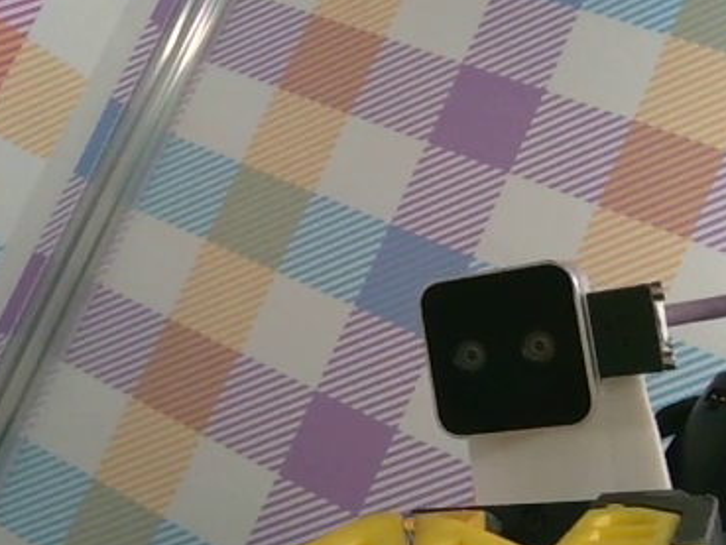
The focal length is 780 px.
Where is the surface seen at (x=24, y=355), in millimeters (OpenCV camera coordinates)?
(-343, 84, 802)

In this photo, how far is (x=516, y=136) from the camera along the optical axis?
736 mm

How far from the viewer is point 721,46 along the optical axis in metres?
0.698

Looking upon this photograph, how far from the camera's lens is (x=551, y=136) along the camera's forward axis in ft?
2.383

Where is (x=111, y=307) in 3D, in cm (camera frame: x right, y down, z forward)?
(-26.2, 3.7, 82.0)

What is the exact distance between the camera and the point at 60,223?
0.807m

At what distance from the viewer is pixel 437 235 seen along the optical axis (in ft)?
2.432

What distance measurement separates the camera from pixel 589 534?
5.59 inches

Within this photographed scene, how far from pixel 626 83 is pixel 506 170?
0.139 metres

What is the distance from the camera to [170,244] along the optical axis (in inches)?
32.12

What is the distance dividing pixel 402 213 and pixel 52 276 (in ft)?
1.205

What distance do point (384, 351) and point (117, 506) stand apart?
1.019 feet

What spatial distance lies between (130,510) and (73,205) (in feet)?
1.030

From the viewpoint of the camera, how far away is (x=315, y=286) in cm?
76.6

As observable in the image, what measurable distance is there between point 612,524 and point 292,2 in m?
0.767

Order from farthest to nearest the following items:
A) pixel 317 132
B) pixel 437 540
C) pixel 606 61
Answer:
pixel 317 132 > pixel 606 61 > pixel 437 540

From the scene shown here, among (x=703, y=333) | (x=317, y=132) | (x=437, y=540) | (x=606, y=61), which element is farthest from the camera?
(x=317, y=132)

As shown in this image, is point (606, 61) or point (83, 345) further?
point (83, 345)

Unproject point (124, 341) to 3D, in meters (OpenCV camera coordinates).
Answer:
(-0.244, 0.071, 0.809)

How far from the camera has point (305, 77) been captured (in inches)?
31.79

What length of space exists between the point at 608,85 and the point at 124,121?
0.492 metres

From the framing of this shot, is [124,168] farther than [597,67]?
Yes

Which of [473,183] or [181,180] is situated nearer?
[473,183]
